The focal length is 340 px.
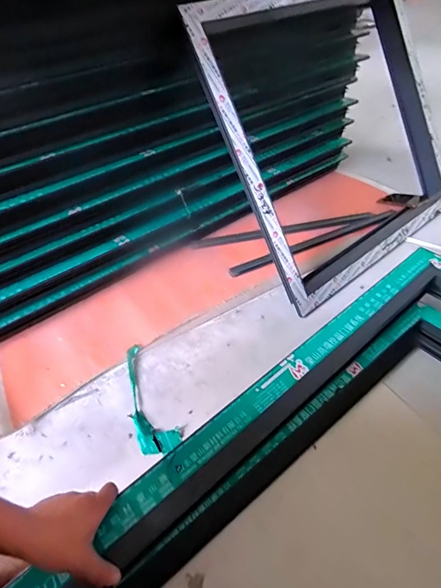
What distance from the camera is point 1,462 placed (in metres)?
0.636

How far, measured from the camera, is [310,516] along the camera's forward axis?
66.7cm

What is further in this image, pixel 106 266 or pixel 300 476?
pixel 106 266

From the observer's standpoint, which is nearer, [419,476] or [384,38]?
[419,476]

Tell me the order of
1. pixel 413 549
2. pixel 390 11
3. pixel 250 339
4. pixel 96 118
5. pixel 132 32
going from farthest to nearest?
pixel 390 11 > pixel 250 339 > pixel 96 118 > pixel 132 32 > pixel 413 549

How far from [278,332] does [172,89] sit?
2.009 ft

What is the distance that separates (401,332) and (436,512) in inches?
12.68

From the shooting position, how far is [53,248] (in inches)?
30.53

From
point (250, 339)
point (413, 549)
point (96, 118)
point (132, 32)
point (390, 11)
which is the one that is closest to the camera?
point (413, 549)

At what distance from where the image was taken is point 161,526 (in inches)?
18.08

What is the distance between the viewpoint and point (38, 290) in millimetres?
801

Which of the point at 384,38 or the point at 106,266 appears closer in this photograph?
the point at 106,266

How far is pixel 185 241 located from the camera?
0.997m

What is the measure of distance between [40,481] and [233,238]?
0.743 meters

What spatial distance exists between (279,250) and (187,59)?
1.522 ft

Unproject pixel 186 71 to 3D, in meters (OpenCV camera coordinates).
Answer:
(-0.075, -0.497, 0.724)

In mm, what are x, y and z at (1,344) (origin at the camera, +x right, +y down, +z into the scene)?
(-538, 122, 818)

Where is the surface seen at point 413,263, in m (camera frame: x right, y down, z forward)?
(0.424, -0.069, 0.758)

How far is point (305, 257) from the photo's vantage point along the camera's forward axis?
0.973 meters

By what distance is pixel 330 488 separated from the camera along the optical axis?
0.680 meters

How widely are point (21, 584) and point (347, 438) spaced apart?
0.577 m

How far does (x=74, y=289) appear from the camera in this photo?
86.2 centimetres

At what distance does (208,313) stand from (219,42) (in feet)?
2.147
